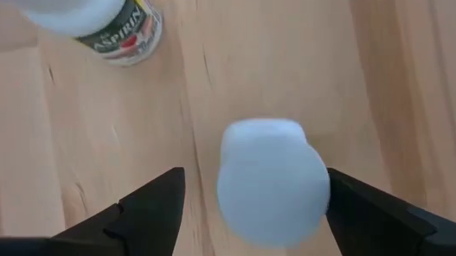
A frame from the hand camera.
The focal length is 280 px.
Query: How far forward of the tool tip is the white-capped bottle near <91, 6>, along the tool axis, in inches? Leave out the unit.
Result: 0.9
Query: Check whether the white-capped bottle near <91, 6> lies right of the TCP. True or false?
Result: false
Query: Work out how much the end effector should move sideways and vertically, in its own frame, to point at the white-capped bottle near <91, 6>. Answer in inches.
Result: 2.5 left; 2.5 up
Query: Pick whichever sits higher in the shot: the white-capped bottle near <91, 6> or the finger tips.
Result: the white-capped bottle near <91, 6>
